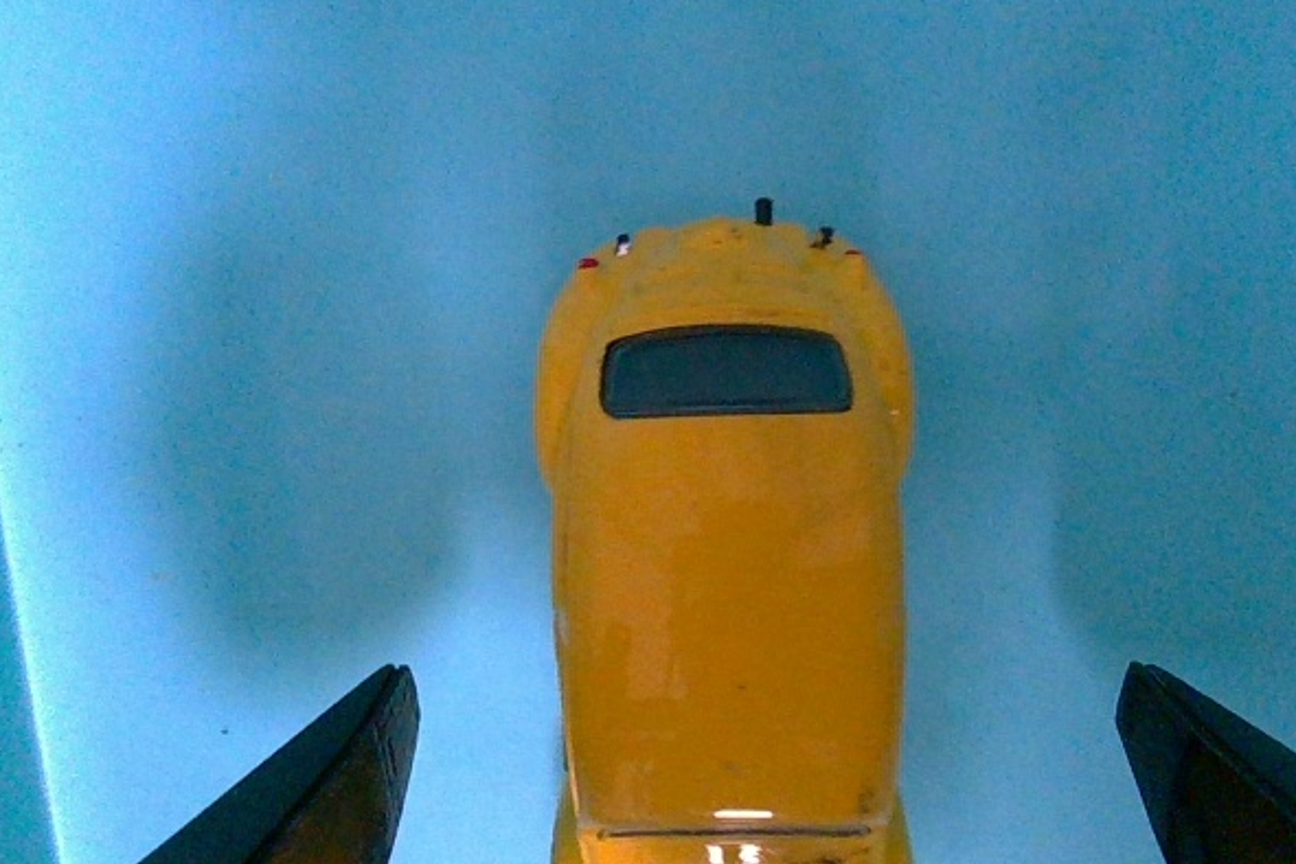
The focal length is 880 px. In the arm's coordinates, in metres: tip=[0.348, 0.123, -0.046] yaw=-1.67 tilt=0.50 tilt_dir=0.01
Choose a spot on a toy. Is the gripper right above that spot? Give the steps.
Toy: pixel (724, 606)
Spot straight below the gripper: (751, 672)
Gap right in the picture ≈ -0.004 m
Gap up in the picture ≈ 0.011 m
Picture right, in the arm's axes = (cos(yaw), sin(yaw)) = (cos(-1.67), sin(-1.67)) = (-0.099, -0.995)
Picture up, in the arm's axes = (-sin(yaw), cos(yaw)) = (0.995, -0.099)
Move = gap right * picture right + gap up * picture up = -0.004 * (-0.099, -0.995) + 0.011 * (0.995, -0.099) = (0.011, 0.003) m
Target = tip + move = (0.348, 0.123) + (0.011, 0.003) = (0.359, 0.126) m
Length of the move = sqrt(0.011^2 + 0.003^2) = 0.011 m
Lined up (within 0.02 m)? 0.011 < 0.02, so yes
